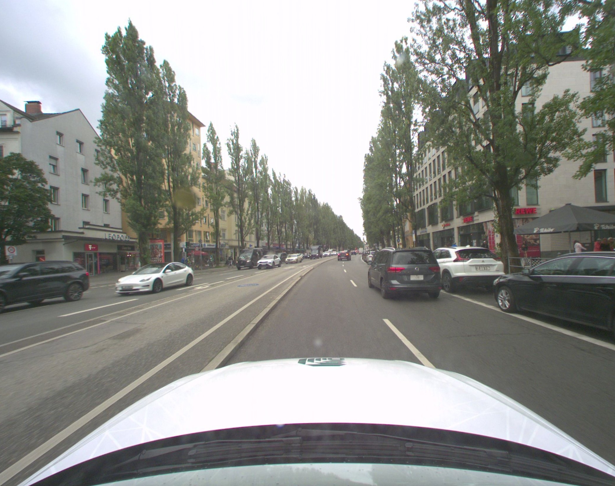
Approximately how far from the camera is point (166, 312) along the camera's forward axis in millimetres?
7558

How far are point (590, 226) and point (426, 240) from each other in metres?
40.2

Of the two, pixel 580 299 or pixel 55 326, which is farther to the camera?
pixel 55 326

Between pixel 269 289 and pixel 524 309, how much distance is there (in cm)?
810

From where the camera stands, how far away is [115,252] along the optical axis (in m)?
37.3

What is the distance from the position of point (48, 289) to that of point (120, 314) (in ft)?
21.5

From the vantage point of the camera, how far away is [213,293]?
428 inches

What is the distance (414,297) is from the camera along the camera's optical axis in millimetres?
8882

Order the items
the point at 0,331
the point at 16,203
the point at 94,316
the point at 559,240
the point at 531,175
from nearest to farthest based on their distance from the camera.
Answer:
the point at 0,331, the point at 94,316, the point at 531,175, the point at 16,203, the point at 559,240

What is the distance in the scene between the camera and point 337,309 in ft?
24.7

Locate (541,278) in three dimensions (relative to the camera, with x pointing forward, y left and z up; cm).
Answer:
(575, -489, -74)

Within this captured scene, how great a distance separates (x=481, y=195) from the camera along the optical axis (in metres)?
16.7

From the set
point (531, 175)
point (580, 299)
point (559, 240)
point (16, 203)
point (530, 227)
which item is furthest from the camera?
point (559, 240)

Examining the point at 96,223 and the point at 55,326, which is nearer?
the point at 55,326

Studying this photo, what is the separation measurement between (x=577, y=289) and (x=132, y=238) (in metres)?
50.8

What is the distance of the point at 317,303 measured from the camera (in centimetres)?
842

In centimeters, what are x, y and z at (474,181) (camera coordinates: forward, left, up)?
(1599, -956, 342)

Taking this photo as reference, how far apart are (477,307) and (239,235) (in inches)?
1853

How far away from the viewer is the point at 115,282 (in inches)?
958

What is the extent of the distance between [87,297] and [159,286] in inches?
115

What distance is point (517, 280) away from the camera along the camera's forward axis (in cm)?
637

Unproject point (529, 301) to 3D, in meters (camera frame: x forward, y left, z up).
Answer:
(5.91, -4.78, -1.24)

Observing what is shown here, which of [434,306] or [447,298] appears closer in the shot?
[434,306]
